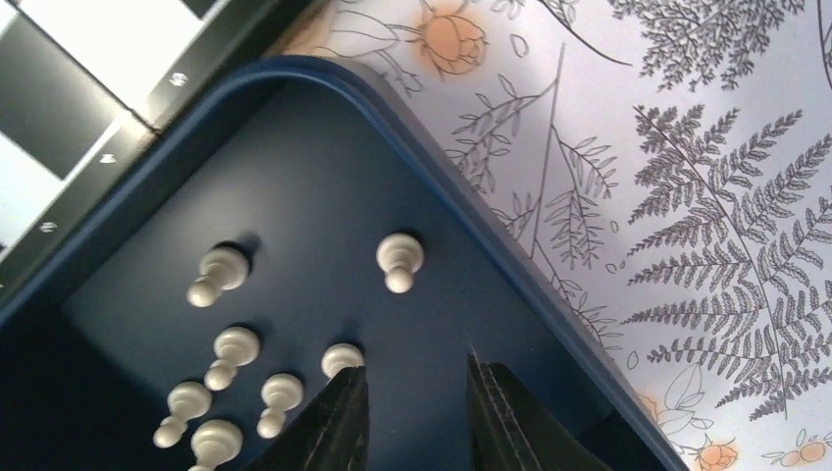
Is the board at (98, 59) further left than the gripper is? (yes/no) Yes.
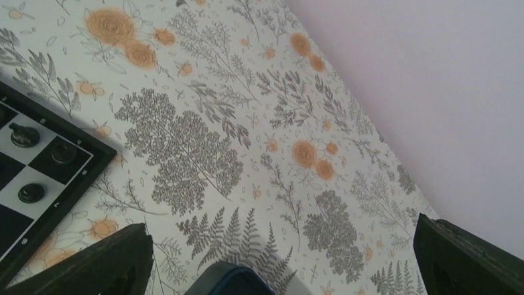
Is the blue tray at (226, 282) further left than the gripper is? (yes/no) Yes.
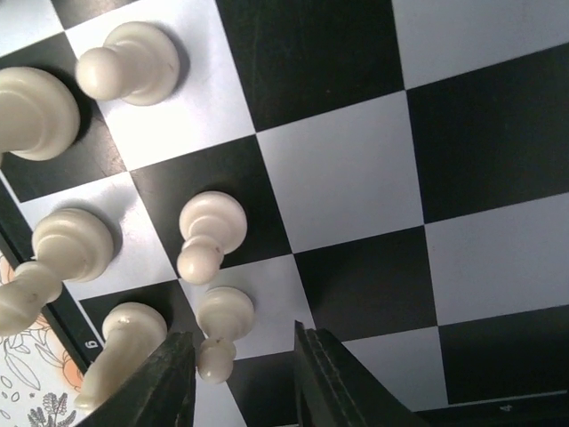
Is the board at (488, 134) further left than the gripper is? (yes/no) No.
